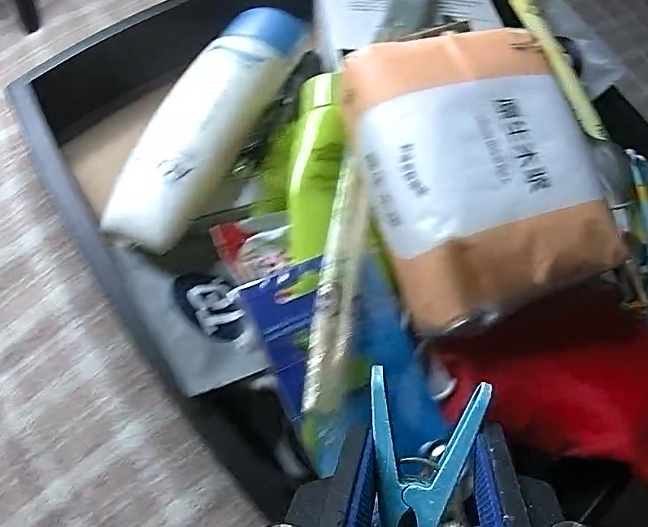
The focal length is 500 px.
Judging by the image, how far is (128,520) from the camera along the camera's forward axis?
0.763ft

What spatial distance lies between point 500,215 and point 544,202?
20 mm

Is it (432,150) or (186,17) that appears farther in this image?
(186,17)

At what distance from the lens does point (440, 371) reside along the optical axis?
0.197 metres

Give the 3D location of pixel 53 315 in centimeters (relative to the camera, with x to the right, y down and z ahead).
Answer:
(-16.5, 2.7, 26.9)

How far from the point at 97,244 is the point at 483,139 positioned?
0.182 m

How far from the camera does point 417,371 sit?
0.648 ft

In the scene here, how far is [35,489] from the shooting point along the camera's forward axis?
0.756 ft

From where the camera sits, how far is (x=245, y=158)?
0.247 meters

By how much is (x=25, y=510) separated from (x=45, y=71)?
0.254m

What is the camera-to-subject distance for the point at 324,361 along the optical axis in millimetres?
192

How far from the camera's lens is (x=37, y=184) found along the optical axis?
29.8cm

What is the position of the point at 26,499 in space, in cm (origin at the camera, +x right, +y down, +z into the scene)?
(-17.9, 12.6, 22.7)

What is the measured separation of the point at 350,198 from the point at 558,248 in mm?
85

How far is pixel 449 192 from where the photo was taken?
172 mm

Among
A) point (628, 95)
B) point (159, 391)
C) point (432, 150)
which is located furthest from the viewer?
point (628, 95)

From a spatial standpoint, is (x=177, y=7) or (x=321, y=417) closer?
(x=321, y=417)

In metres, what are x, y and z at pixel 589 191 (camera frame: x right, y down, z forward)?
(0.104, -0.031, 0.177)

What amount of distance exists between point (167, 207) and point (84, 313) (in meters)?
0.098

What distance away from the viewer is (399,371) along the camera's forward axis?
0.197m

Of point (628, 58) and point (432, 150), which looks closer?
point (432, 150)

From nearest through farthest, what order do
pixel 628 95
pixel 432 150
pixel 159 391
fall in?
pixel 432 150, pixel 159 391, pixel 628 95

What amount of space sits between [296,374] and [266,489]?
5.2cm
